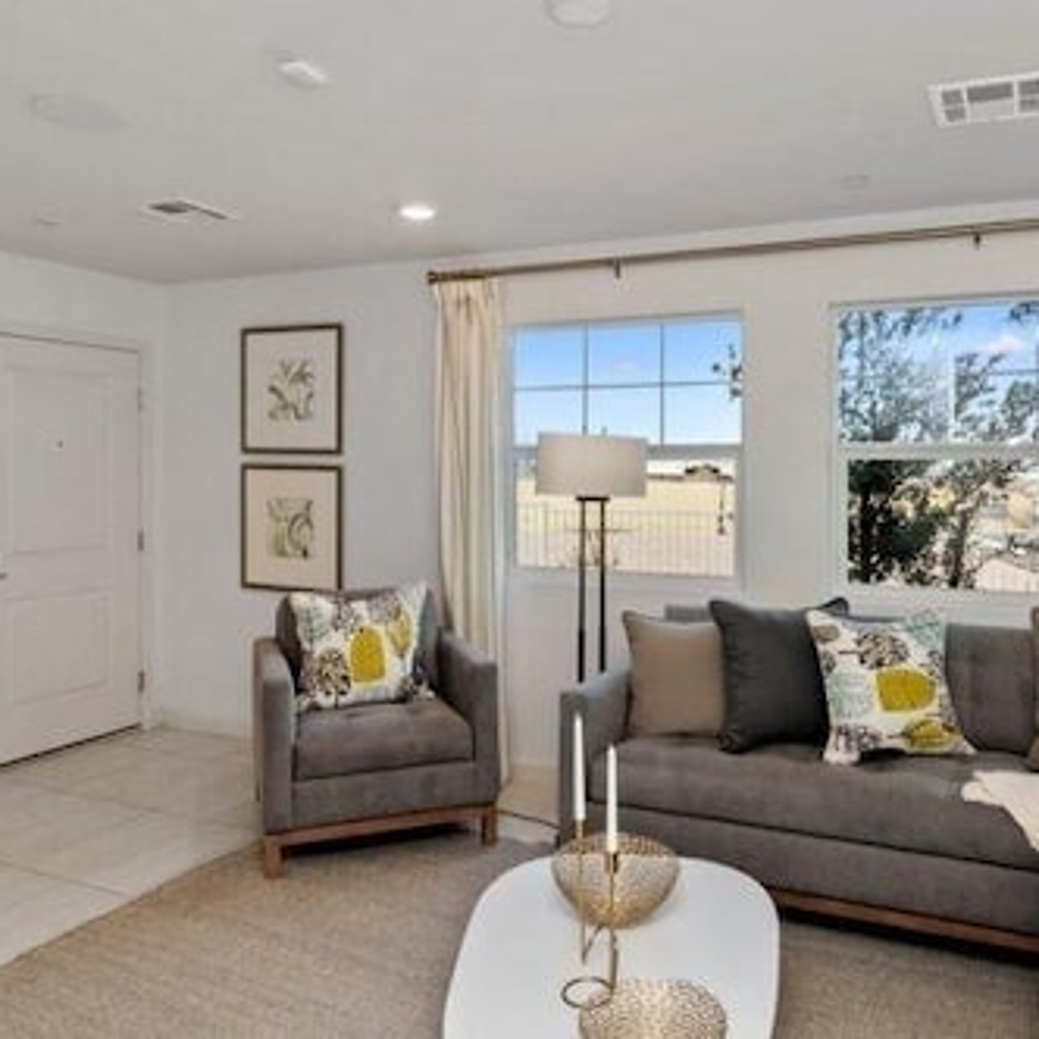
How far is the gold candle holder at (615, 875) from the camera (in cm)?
227.0
